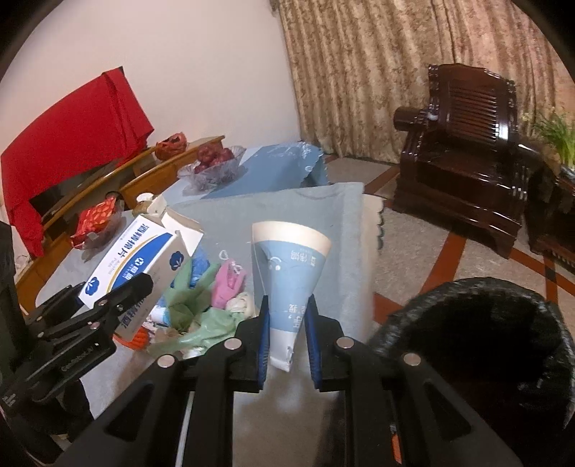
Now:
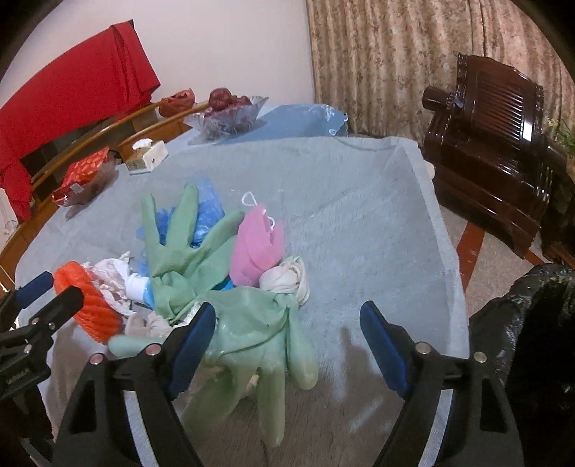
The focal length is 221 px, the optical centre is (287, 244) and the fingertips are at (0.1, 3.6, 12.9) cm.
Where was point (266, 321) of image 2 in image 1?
[224, 326]
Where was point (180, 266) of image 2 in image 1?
[184, 300]
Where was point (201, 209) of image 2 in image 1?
[194, 263]
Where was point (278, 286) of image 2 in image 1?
[234, 308]
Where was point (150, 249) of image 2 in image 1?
[165, 291]
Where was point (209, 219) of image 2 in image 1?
[200, 270]
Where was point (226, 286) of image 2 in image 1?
[209, 309]
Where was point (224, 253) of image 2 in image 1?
[208, 291]
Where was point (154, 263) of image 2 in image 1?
[168, 299]
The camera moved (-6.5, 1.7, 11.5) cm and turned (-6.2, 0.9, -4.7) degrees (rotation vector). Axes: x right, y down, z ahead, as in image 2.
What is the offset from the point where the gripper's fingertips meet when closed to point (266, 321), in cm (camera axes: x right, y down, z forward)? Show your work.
Match in image 1: (224, 326)
Lens distortion: too large to triangulate
Estimated depth ≈ 10.8 cm
Right of the camera ≈ -1.1 cm
Down from the camera ≈ 3.9 cm
From the fingertips = (right, down, depth) - fingertips = (-1.1, 3.9, 10.8) - (0.1, 3.6, 12.9) = (-1.2, 0.3, -2.1) cm
Is that point where the fingertips would close? yes
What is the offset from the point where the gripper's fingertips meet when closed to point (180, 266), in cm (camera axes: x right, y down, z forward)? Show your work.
Match in image 1: (184, 300)
Lens distortion: too large to triangulate
Estimated depth ≈ 16.8 cm
Right of the camera ≈ -8.9 cm
Down from the camera ≈ 1.8 cm
From the fingertips = (right, down, depth) - fingertips = (-8.9, 1.8, 16.8) - (0.1, 3.6, 12.9) = (-9.0, -1.8, 3.9) cm
Is that point where the fingertips would close? no
